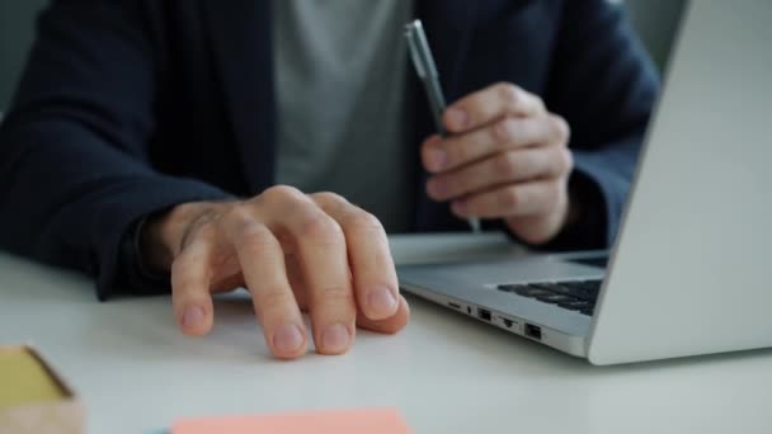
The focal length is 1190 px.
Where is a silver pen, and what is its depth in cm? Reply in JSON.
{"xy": [431, 83], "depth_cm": 75.5}
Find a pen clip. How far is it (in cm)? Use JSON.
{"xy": [420, 50], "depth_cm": 74.4}
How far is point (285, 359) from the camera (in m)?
0.511
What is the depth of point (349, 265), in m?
0.538
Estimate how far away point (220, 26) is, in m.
0.905
